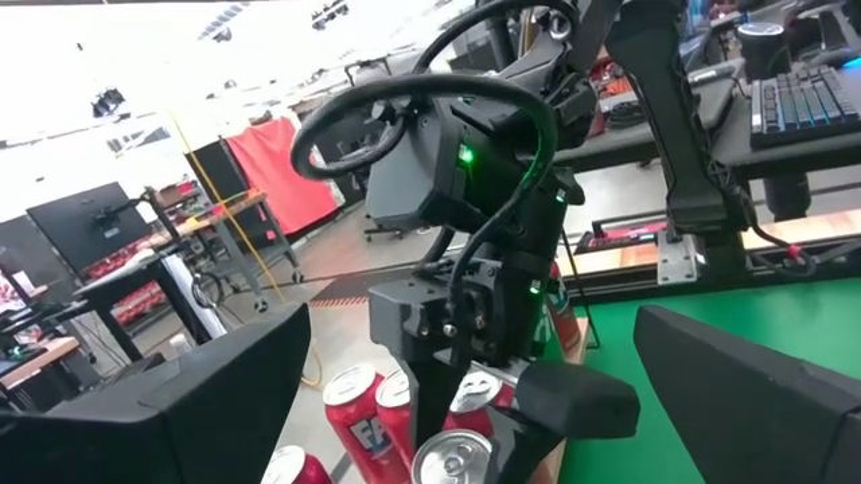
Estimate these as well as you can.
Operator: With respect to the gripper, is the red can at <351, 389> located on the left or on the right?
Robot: Left
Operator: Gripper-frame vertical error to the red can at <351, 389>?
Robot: Down 21.2 cm
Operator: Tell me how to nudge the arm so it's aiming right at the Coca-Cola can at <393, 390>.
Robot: Left 4.6 cm, down 19.3 cm
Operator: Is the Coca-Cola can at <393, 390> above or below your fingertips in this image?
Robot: Below
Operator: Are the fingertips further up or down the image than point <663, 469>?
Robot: Up
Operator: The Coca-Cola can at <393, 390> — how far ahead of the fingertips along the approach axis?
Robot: 21.6 cm
